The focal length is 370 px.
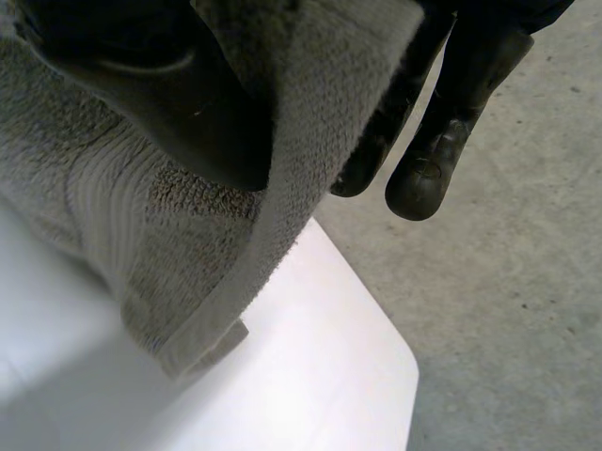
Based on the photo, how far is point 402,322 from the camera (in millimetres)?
695

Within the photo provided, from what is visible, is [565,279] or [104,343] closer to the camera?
[104,343]

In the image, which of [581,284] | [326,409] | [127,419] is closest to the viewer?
[127,419]

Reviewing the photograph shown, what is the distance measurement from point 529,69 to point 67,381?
0.665 meters

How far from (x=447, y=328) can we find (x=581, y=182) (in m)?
0.316

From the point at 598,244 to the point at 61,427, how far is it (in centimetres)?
68.4

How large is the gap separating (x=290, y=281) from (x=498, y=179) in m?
0.366

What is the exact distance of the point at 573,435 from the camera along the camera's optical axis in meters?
0.613

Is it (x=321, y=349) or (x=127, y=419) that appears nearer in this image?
(x=127, y=419)

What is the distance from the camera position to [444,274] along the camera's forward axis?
647 millimetres

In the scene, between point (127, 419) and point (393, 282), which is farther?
point (393, 282)

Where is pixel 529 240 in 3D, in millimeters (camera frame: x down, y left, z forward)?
(28, -367, 584)

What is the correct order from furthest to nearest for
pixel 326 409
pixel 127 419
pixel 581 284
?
1. pixel 581 284
2. pixel 326 409
3. pixel 127 419

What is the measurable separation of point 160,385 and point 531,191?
1.886 ft

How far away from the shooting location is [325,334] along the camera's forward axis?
50.9 cm

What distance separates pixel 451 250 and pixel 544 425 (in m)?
0.340

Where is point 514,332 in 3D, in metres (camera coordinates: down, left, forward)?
(0.185, -0.366, 0.618)

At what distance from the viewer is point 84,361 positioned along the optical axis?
0.867 feet

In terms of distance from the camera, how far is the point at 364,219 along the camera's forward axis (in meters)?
0.685

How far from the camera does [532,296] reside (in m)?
0.597

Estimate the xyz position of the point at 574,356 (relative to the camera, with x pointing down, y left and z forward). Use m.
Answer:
(0.216, -0.444, 0.589)

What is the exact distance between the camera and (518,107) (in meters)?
0.554

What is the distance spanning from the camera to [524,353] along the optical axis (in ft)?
2.030
